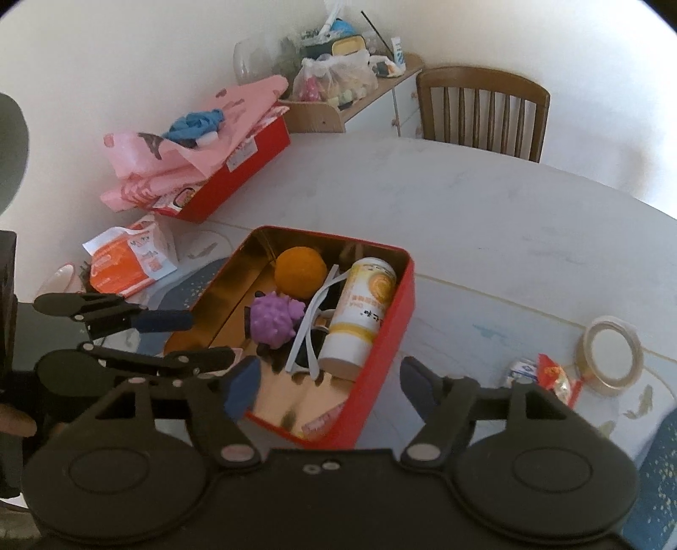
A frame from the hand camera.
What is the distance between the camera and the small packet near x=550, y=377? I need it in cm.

The depth is 20.4cm.

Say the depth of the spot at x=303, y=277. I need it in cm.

It's about 29.7cm away.

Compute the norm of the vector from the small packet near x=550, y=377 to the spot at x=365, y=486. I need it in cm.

roughly 23.6cm

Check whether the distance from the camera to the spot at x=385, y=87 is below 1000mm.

Yes

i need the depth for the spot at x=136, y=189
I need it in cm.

39.1cm from the camera.

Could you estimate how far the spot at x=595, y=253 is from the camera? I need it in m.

Depth: 0.284m.

